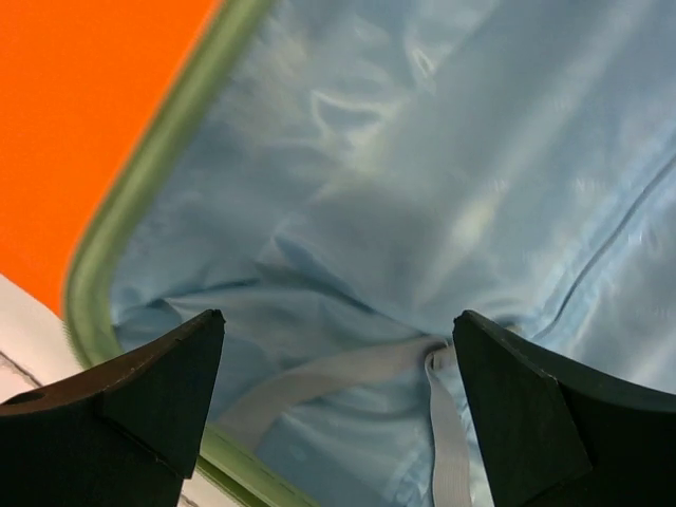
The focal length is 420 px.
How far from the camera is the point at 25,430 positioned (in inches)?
2.21

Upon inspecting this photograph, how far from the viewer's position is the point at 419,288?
0.251 metres

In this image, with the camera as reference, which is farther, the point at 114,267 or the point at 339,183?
the point at 339,183

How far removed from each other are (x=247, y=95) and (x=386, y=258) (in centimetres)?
12.1

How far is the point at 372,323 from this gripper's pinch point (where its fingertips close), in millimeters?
110

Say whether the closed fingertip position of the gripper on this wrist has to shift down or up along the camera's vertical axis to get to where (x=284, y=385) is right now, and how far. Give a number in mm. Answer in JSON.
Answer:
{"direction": "down", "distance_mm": 50}

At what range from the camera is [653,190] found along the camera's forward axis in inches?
9.71

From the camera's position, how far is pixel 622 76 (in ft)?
0.800

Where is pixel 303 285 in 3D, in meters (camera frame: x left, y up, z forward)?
(0.027, -0.018, 0.271)

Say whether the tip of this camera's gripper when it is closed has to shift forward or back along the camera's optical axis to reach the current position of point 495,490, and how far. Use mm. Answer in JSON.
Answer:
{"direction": "back", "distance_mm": 38}

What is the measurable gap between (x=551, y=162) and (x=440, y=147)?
6.8 centimetres

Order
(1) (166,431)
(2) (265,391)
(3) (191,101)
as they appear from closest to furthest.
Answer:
(1) (166,431) < (3) (191,101) < (2) (265,391)

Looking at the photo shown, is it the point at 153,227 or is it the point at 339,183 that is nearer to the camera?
the point at 153,227

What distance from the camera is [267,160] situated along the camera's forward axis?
0.247 metres

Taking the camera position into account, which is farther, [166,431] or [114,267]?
[114,267]

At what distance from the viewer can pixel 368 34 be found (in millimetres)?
240

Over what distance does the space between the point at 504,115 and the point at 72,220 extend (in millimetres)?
292

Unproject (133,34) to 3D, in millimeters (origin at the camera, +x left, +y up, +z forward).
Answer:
(134, 142, 260)

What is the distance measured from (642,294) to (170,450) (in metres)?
0.270

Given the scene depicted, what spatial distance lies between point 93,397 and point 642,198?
0.953 ft

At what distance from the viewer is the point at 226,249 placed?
0.855 feet

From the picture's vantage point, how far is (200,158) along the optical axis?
198 millimetres

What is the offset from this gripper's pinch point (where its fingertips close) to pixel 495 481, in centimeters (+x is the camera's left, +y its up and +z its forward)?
(-4.3, -3.8, -3.8)

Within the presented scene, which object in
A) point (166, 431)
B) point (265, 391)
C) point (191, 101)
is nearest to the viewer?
point (166, 431)

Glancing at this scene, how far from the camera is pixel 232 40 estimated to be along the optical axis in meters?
0.168

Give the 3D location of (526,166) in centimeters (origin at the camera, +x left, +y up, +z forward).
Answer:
(-11.1, 5.6, 25.3)

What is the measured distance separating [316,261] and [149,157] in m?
0.123
